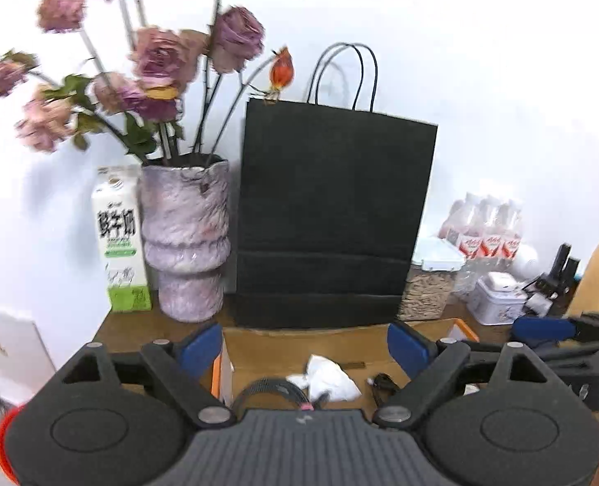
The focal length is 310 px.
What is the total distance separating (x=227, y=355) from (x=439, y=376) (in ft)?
1.022

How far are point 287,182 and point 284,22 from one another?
10.39 inches

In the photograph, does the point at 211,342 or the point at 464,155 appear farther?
the point at 464,155

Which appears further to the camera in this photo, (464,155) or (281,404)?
(464,155)

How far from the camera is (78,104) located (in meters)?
0.260

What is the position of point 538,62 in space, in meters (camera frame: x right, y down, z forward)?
(0.502, -0.388, 0.413)

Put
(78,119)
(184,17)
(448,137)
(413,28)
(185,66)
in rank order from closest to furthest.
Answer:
(185,66)
(78,119)
(184,17)
(413,28)
(448,137)

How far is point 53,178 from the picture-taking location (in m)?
0.437

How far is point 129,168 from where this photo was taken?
1.287ft

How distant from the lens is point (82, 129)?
273mm

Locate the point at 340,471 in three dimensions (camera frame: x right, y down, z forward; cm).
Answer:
(0.7, 3.9, 4.2)

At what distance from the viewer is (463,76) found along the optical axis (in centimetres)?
43.3

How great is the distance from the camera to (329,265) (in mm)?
432

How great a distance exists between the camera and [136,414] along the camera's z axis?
52 mm

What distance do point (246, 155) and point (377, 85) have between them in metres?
0.251

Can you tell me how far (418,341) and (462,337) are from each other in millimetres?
327

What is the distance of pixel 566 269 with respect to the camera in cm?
59.9

